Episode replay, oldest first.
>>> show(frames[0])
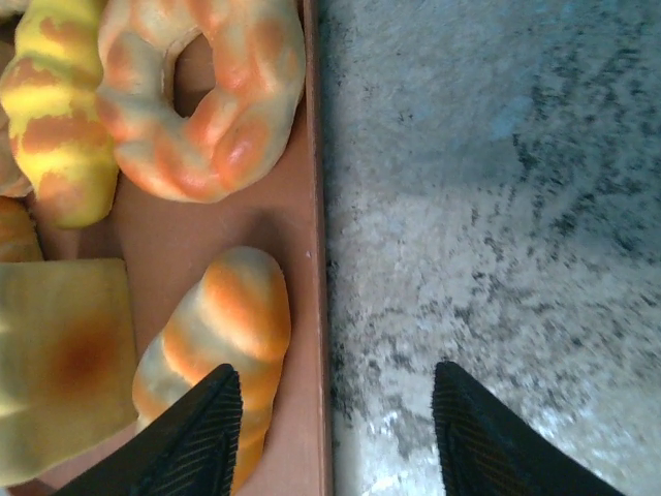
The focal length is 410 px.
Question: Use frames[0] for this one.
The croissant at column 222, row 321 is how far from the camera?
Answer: around 14.8 centimetres

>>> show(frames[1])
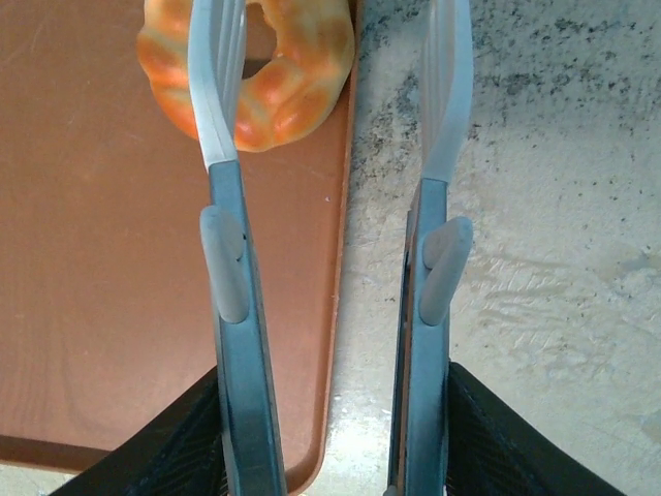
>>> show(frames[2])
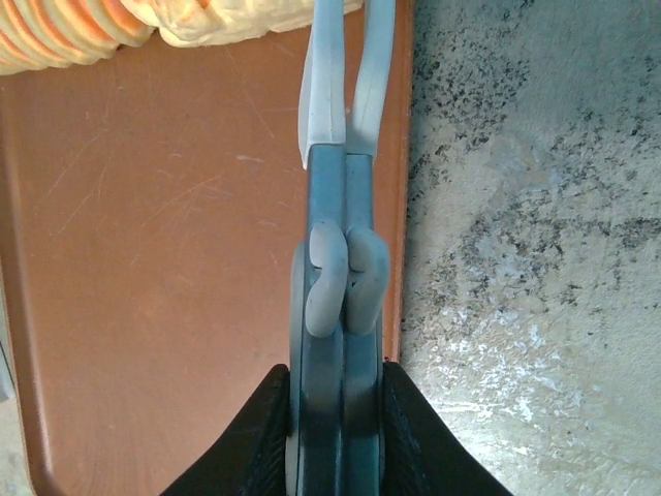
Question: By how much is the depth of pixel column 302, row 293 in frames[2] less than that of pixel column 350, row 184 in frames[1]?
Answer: 12.8 centimetres

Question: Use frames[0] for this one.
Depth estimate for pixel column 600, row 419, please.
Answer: around 11.9 centimetres

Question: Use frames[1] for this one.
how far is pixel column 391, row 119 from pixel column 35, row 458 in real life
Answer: around 28.7 centimetres

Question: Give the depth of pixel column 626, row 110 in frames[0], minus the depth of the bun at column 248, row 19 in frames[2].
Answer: -3.7 centimetres

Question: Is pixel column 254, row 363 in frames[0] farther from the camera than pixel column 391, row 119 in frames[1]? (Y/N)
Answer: N

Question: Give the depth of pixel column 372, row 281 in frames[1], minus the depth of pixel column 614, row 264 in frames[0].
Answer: 10.3 centimetres

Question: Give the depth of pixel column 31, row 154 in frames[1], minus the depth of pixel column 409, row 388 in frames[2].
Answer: 15.0 centimetres

